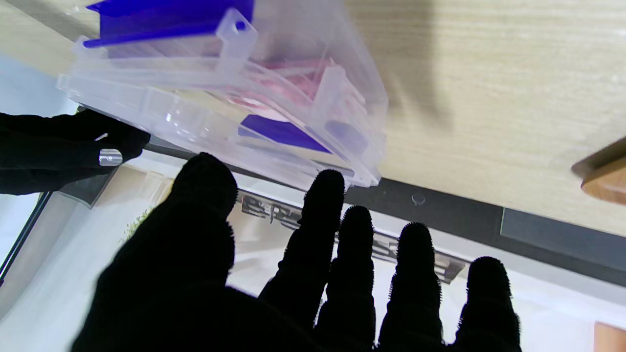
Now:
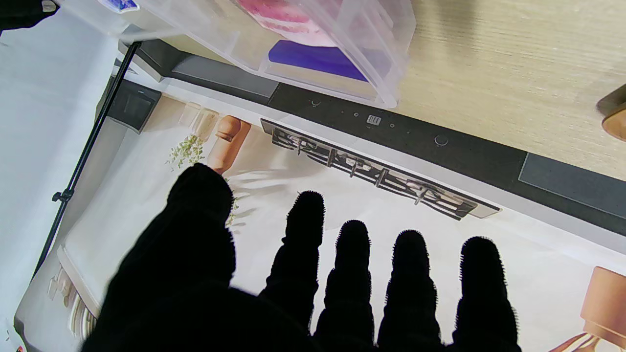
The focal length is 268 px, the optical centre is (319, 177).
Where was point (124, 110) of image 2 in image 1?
[76, 183]
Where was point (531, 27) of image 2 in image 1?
[504, 103]
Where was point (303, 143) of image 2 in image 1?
[276, 210]
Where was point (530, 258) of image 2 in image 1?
[528, 319]
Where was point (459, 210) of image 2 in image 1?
[447, 273]
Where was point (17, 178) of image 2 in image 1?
out of view
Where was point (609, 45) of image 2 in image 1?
[583, 117]
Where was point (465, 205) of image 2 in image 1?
[452, 266]
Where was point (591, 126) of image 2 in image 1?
[566, 186]
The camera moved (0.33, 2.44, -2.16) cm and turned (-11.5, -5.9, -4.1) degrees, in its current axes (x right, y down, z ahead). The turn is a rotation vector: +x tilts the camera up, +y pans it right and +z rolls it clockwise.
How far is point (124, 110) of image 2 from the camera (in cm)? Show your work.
Match in image 1: (76, 183)
Lens distortion: small
Corrected for the turn = (76, 183) rotated by (11.5, 5.9, 4.1) degrees = (120, 115)
Disparity in y = 115 - 110 = 5 px, too small to triangulate
Estimated depth ≈ 80.1 cm
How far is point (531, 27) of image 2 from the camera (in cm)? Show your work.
Match in image 1: (504, 103)
Lens distortion: small
Corrected for the turn = (504, 103) rotated by (11.5, 5.9, 4.1) degrees = (574, 49)
Disparity in x = 574 - 531 = 43 px
Pixels from centre = 574 - 319 = 255 px
Depth = (focal length * move right - pixels from centre * move ahead) / disparity = (268 * 0.33 - 255 * (-2.16)) / 43 = (88.44 - (-550.8)) / 43 = 639.24 / 43 = 14.9 cm
